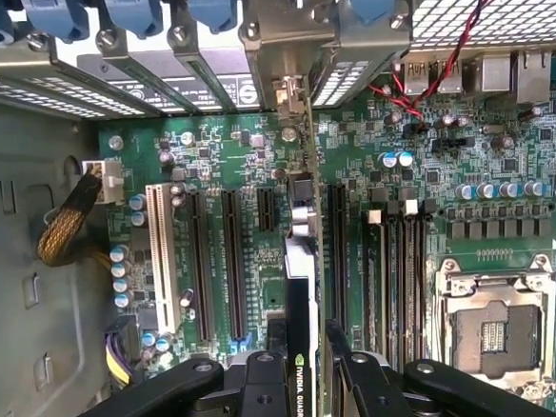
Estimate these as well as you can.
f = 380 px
what is distance between the point at (209, 126) and the point at (456, 336)
In cm, please. -> roughly 19.5 cm
Find the distance between the point at (235, 84) and the camera. In cm, please. -> roughly 15.1 cm
The point at (453, 27) is how far from the camera? In cm, please. -> roughly 15.0 cm
How far does the camera sit from the point at (456, 336)? In cm, please. -> roughly 22.8 cm
Tell me the distance from the viewpoint to the point at (478, 238). In cm, please. -> roughly 21.7 cm
